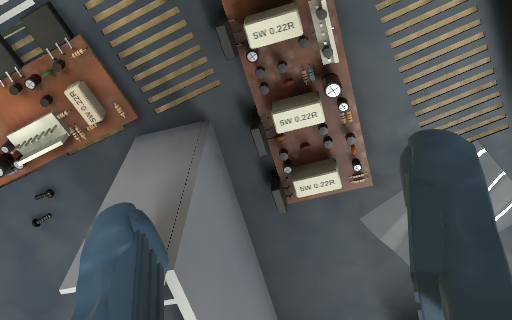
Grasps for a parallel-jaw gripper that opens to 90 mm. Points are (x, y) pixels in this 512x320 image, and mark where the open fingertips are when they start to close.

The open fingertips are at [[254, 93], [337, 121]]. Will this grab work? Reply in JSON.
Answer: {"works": false, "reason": "blocked"}

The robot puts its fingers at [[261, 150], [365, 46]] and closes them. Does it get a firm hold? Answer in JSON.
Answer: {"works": false, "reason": "blocked"}

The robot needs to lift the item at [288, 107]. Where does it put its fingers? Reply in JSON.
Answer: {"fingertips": [[289, 69], [325, 132]]}

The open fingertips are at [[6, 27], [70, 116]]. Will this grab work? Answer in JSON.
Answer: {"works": false, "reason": "blocked"}

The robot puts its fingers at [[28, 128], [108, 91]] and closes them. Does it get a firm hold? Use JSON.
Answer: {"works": false, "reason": "misses"}

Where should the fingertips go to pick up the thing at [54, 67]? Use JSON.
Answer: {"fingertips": [[1, 94], [82, 55]]}

